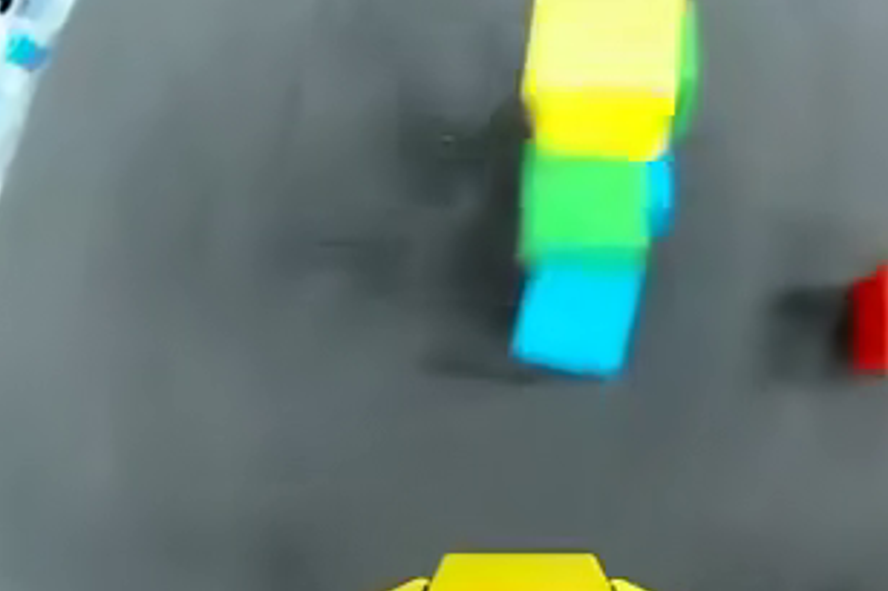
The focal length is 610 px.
object width the green cube at (x=583, y=203) = 3.0 cm.
the green cube at (x=583, y=203) depth = 14.3 cm.
Euclidean the green cube at (x=583, y=203)–the blue cube at (x=578, y=315) = 3.7 cm.
